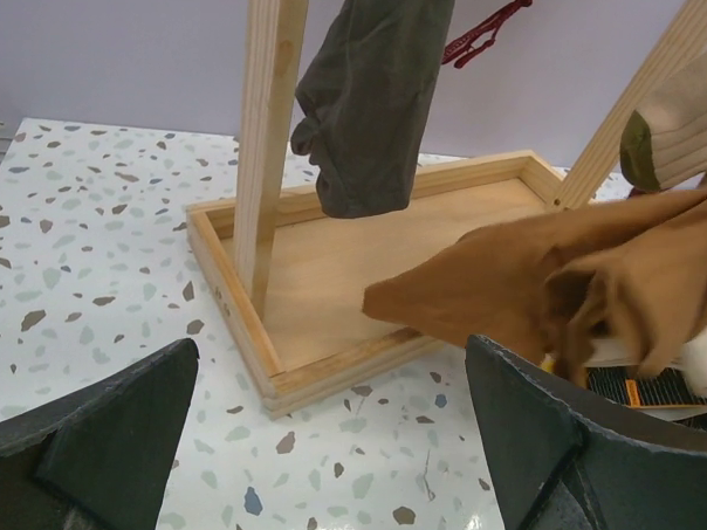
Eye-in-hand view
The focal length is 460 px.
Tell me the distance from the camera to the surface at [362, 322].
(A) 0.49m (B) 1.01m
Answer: A
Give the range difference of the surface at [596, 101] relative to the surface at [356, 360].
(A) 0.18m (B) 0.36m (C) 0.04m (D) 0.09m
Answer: B
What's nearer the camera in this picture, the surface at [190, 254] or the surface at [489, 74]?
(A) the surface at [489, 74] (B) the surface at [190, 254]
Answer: B
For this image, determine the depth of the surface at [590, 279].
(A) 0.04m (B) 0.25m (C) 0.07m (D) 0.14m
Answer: B
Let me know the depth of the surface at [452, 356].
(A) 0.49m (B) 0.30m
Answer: A
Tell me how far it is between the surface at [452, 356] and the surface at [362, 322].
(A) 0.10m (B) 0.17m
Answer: A
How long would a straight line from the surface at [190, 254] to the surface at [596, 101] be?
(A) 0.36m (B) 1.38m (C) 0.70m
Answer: C
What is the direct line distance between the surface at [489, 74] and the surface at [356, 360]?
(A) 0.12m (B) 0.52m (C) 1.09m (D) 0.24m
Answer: B
